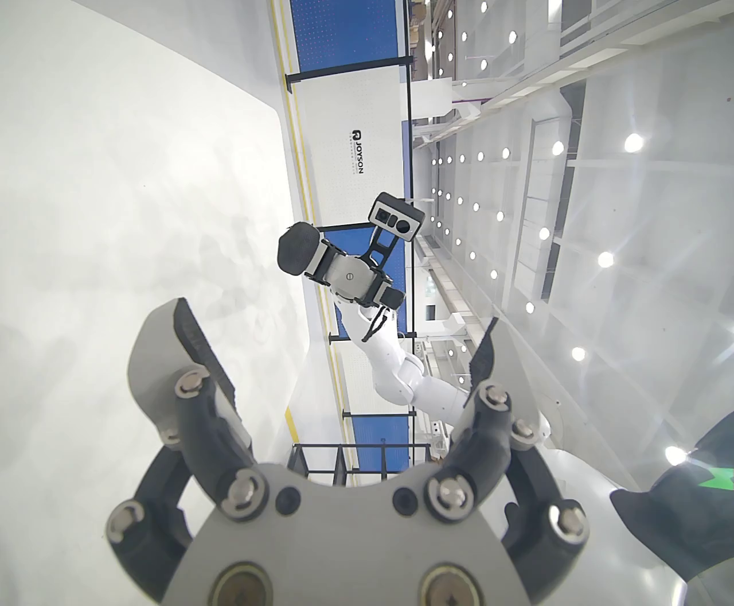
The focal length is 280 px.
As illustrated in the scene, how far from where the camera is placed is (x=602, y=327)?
3436 millimetres

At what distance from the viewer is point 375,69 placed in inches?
96.43

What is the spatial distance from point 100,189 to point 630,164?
454.2cm

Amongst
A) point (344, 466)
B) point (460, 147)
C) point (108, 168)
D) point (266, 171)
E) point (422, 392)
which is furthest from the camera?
point (460, 147)

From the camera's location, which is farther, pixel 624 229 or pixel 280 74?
pixel 624 229

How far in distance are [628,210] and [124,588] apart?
458.2 centimetres

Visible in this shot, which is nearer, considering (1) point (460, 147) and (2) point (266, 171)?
(2) point (266, 171)

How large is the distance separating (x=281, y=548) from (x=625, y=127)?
466.7 centimetres

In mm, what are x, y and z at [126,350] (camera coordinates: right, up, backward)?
(-183, -35, -216)

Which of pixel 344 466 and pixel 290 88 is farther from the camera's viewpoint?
pixel 290 88

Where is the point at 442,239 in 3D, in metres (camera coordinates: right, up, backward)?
(2.167, 1.633, -6.465)

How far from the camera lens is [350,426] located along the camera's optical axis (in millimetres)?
3793

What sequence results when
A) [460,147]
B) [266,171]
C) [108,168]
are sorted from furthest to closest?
[460,147]
[266,171]
[108,168]

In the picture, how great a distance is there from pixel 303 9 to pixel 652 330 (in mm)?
4831

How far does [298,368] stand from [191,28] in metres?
1.679

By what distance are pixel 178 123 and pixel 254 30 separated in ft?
8.248

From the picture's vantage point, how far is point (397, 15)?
2.256 metres

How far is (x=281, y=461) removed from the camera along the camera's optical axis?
1.980m

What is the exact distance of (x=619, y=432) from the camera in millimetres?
3239

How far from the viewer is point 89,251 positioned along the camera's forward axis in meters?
0.186

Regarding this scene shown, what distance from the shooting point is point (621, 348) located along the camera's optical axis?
10.513ft

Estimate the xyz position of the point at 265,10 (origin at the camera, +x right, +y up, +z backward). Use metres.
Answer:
(-0.703, 2.464, -2.085)

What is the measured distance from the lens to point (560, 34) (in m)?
2.940
